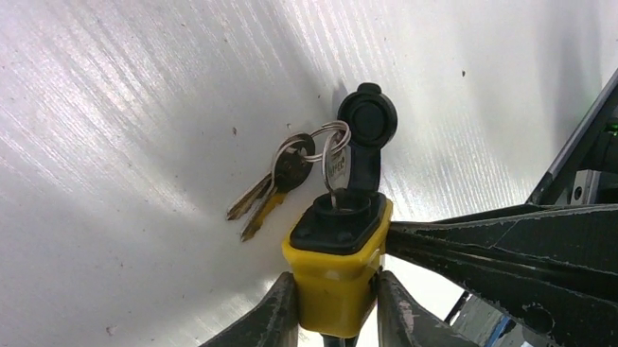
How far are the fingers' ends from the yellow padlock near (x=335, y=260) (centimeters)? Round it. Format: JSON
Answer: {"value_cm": 3}
